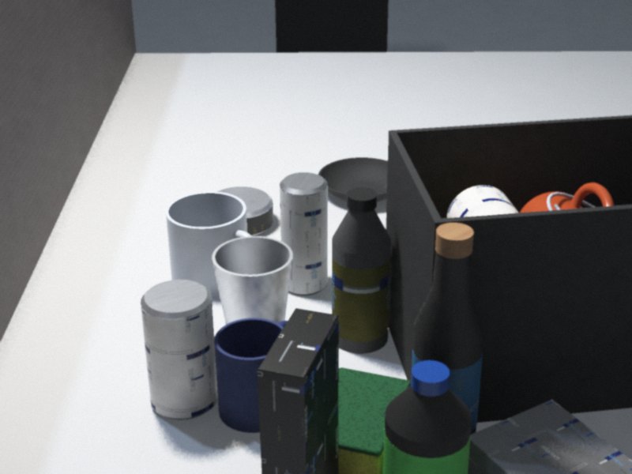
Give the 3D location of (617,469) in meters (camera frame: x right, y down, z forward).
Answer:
(0.251, 0.194, 0.894)

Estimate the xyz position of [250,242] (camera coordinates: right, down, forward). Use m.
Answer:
(-0.070, 0.005, 1.135)

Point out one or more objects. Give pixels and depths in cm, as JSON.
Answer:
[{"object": "can", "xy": [179, 348], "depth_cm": 98.4}]

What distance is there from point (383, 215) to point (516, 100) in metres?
0.461

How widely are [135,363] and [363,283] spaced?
0.251 meters

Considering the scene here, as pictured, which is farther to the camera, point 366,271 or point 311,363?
point 366,271

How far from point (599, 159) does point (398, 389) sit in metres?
0.335

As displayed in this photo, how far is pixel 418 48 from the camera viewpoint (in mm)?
3918

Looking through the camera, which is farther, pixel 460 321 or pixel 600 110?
pixel 600 110

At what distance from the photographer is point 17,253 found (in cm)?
121.0

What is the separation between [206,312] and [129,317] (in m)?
0.226

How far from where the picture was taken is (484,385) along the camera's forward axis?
39.38 inches

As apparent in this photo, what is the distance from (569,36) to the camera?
4.023m

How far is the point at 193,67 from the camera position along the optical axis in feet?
6.192

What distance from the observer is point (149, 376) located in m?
1.019

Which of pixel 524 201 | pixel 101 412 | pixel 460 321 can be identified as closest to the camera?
pixel 460 321

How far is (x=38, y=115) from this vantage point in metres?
1.298

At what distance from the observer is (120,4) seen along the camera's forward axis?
1817 millimetres
